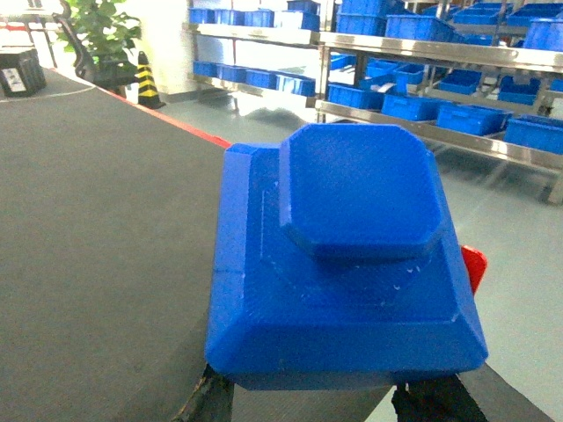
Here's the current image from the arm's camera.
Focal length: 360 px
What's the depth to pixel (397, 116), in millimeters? Around 2854 millimeters.
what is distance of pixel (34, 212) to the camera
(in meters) Around 0.549 meters.
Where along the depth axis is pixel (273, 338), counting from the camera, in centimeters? Around 6.2 centimeters.
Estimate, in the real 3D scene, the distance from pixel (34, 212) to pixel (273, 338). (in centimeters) Around 62.6 centimeters.
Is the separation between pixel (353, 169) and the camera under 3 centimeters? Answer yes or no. No.
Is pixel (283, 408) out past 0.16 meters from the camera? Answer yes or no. Yes.
